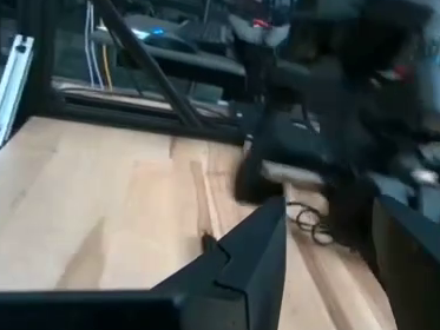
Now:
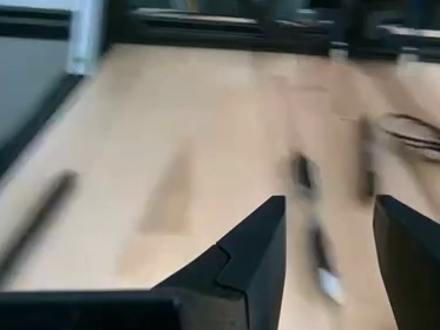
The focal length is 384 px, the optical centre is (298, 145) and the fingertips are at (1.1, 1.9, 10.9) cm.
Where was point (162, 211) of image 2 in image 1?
[77, 276]
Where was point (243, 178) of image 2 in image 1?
[155, 253]
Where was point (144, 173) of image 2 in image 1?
[54, 243]
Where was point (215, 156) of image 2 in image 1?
[128, 231]
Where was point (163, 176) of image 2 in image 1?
[76, 246]
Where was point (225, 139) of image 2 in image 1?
[139, 216]
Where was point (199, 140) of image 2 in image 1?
[112, 215]
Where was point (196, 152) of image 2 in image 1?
[109, 226]
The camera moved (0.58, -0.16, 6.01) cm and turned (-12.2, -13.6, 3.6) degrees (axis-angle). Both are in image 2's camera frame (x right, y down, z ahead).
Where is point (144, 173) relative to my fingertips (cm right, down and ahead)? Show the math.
Match in image 1: (54, 243)
Lens distortion: small
With the camera's turn undone = (54, 243) rotated by (12.2, 13.6, -3.6) degrees = (176, 164)
Parallax in x = 176 − 144 = 32 px
Pixels from centre = 176 − 298 = -122 px
Depth = (focal length × move right − pixels from centre × move ahead) ÷ parallax = (384 × 0.58 − (-122) × 6.01) ÷ 32 = (222.72 − (-733.22)) ÷ 32 = 955.94 ÷ 32 = 29.9 cm
Right of the camera = (x − centre x) × depth ÷ focal length = (144 − 298) × 29.9 ÷ 384 = -12.0 cm
Down from the camera = (y − centre y) × depth ÷ focal length = (173 − 145) × 29.9 ÷ 384 = 2.2 cm
Offset = (right, down, depth) − fingertips = (-12.0, 2.2, 29.9) − (1.1, 1.9, 10.9) = (-13.1, 0.3, 19.0) cm
Would closing now pinch that exact spot? no
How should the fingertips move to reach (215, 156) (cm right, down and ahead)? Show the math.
Match in image 1: (128, 231)
Lens distortion: small
With the camera's turn undone = (128, 231) rotated by (12.2, 13.6, -3.6) degrees = (234, 151)
Parallax in x = 234 − 215 = 19 px
Pixels from centre = 234 − 298 = -64 px
Depth = (focal length × move right − pixels from centre × move ahead) ÷ parallax = (384 × 0.58 − (-64) × 6.01) ÷ 19 = (222.72 − (-384.64)) ÷ 19 = 607.36 ÷ 19 = 32.0 cm
Right of the camera = (x − centre x) × depth ÷ focal length = (215 − 298) × 32.0 ÷ 384 = -6.9 cm
Down from the camera = (y − centre y) × depth ÷ focal length = (156 − 145) × 32.0 ÷ 384 = 0.9 cm
Offset = (right, down, depth) − fingertips = (-6.9, 0.9, 32.0) − (1.1, 1.9, 10.9) = (-8.0, -1.0, 21.1) cm
Would closing now pinch that exact spot? no
